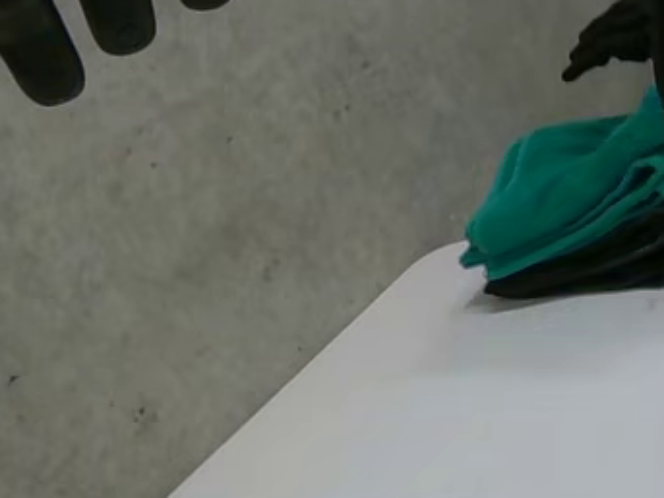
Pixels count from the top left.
Operator: Please verify whether the lens is less than 30 centimetres from the surface at [523, 210].
Robot: No.
Operator: Checking: how far is the surface at [606, 266] from my camera right now? No need to be exact.
Robot: Roughly 59 centimetres.
Operator: From the camera's point of view, which is nearer: the surface at [552, 105] or the surface at [297, 82]?
Robot: The surface at [297, 82].
Operator: What distance is the surface at [10, 487] from the camera at? No need to be exact.
Robot: Roughly 60 centimetres.
Operator: Which sits closer to the camera, the surface at [215, 407] or the surface at [320, 477], in this frame?
Robot: The surface at [320, 477].
